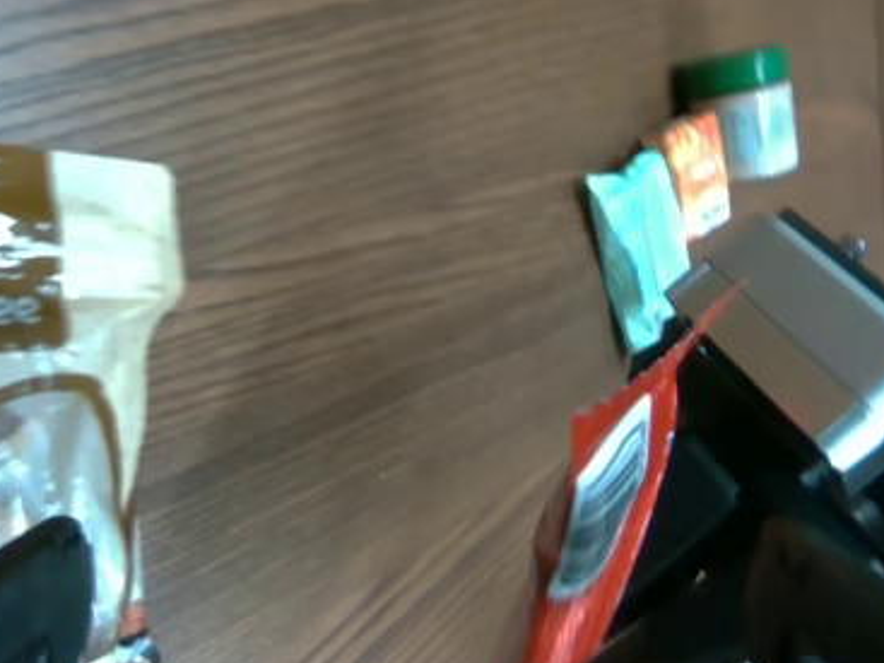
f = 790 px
Which way, and how far, should the hand shift sideways to be centered on the packet @ (634, 208), in mm? Format: JSON Use signs: + is right. Answer: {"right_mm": 135}
how far away is the packet @ (634, 208) from the camera in this shot
(Unit: mm) Format: JSON Answer: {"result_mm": 469}
